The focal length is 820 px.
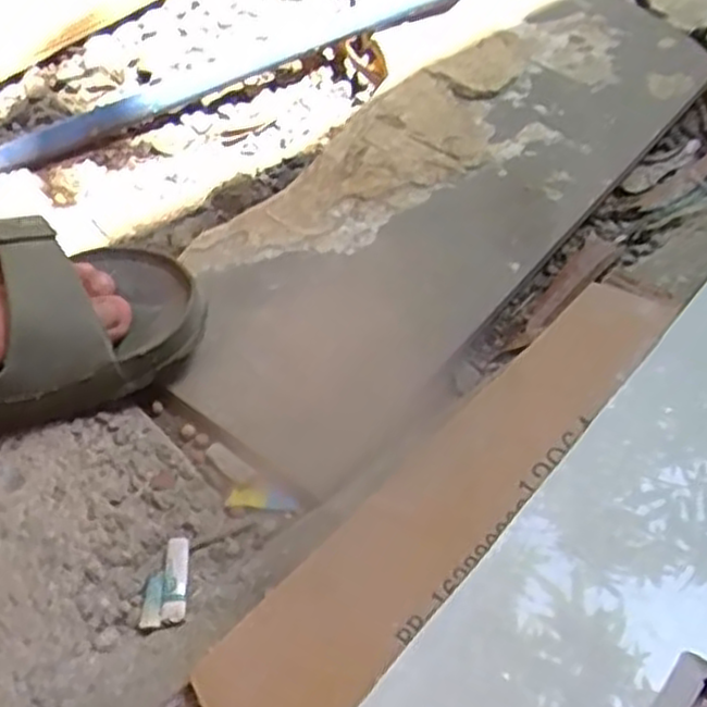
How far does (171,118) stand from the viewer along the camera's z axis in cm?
64.3

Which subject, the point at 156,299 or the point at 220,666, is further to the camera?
the point at 156,299

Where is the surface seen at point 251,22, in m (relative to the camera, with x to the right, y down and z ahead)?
(-0.092, -0.297, 0.749)

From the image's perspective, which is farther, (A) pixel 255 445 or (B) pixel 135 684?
(A) pixel 255 445

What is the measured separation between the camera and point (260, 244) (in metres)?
0.51

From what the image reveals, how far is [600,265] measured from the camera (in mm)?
501

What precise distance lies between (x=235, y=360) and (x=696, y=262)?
0.26m

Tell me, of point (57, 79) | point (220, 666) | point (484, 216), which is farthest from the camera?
point (57, 79)

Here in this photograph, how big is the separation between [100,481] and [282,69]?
0.42 metres

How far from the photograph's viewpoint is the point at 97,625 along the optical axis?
36.5 cm

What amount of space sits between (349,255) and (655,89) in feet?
0.82

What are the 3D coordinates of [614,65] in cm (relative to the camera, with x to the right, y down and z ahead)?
(18.2, -20.2, 60.0)

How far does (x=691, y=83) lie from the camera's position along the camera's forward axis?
1.900 feet

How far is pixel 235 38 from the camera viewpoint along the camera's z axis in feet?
2.44

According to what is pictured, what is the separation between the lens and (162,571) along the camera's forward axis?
1.238 feet

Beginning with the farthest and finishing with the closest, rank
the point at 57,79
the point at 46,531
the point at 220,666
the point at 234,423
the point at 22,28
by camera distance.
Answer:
the point at 22,28 → the point at 57,79 → the point at 234,423 → the point at 46,531 → the point at 220,666

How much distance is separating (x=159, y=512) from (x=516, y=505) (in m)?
0.17

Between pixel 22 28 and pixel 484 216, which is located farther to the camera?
pixel 22 28

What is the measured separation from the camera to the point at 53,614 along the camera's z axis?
367 millimetres

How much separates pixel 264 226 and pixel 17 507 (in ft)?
0.74

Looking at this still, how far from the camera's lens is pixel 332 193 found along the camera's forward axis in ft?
1.76

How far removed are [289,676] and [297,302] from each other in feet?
0.75

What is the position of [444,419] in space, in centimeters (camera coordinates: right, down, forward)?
(4.6, 3.4, 42.6)
